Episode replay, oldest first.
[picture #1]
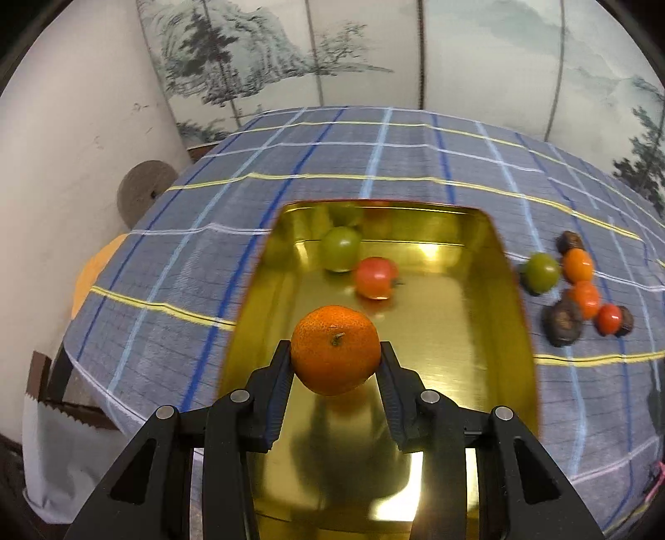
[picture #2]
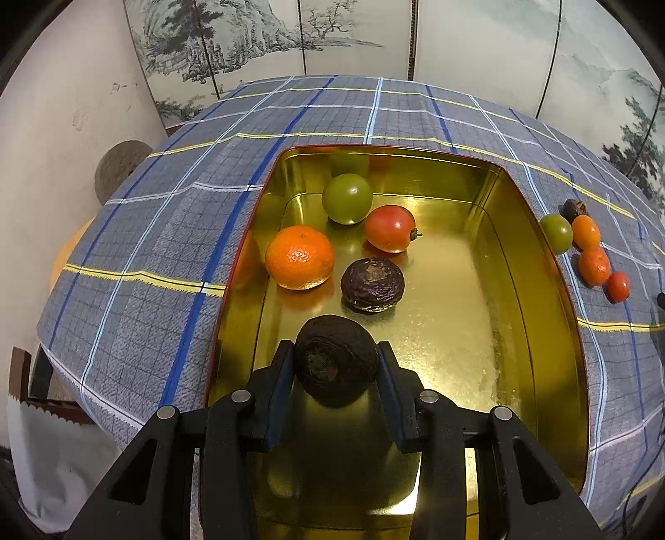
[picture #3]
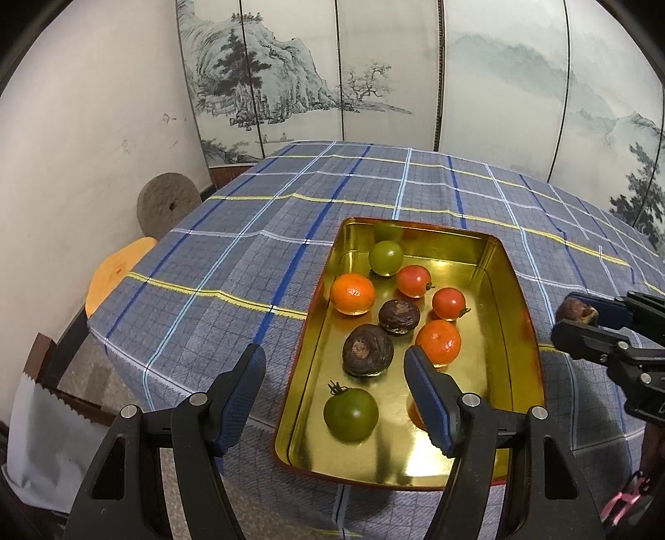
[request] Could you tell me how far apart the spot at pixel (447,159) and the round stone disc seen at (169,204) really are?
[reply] 146.5 centimetres
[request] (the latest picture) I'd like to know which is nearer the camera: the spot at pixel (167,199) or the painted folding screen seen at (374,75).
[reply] The painted folding screen seen at (374,75)
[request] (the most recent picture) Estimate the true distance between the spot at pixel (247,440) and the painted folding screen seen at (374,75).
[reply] 117.5 centimetres
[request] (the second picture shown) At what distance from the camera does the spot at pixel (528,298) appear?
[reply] 13.7 centimetres
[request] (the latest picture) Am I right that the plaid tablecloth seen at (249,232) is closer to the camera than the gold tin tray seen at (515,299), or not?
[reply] No
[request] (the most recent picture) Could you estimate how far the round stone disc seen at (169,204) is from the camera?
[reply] 125.5 centimetres
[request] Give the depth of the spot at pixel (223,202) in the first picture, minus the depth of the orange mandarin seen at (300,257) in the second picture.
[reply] 17.0 centimetres
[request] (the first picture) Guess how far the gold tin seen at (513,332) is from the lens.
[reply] 13.6 centimetres
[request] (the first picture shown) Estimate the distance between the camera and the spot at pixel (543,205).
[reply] 24.9 centimetres
